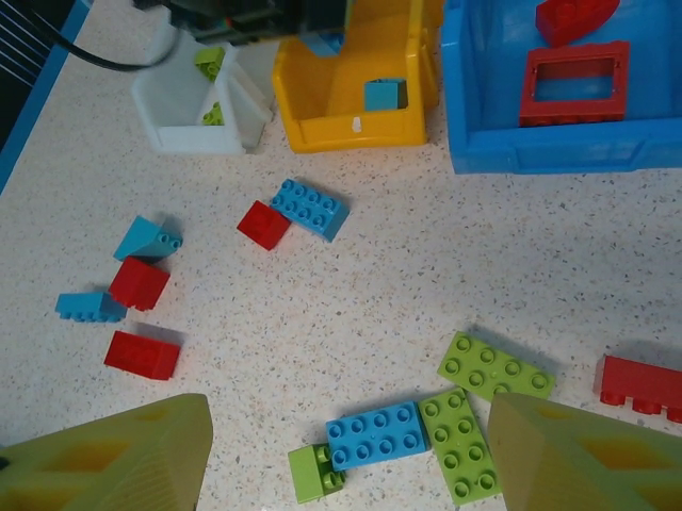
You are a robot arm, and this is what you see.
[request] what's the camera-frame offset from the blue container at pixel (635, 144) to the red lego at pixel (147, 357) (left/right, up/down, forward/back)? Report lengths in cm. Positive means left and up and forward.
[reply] (33.9, -15.1, 11.8)
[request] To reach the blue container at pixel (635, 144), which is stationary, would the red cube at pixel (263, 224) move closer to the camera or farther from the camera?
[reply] closer
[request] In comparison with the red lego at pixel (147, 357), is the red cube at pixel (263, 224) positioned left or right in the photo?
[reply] right
